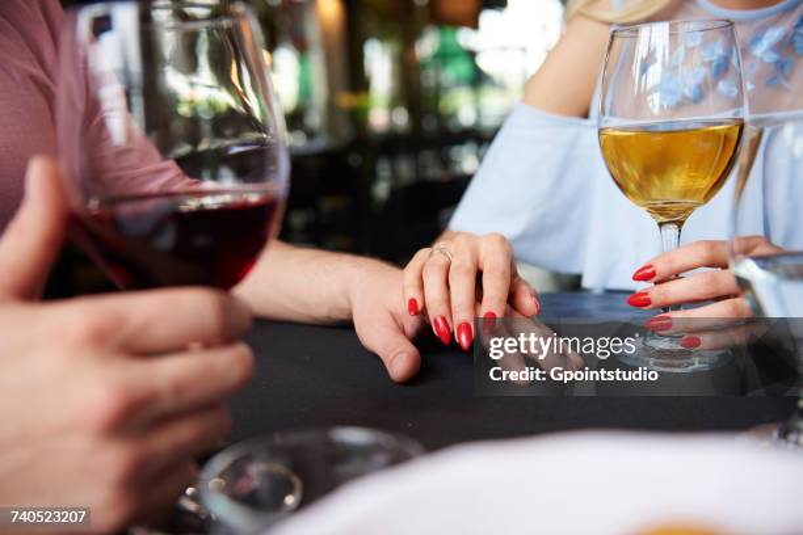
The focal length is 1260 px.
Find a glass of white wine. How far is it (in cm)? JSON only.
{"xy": [672, 125], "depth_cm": 74.2}
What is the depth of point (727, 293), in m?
0.798
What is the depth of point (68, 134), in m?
0.526
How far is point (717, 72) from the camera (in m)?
0.736
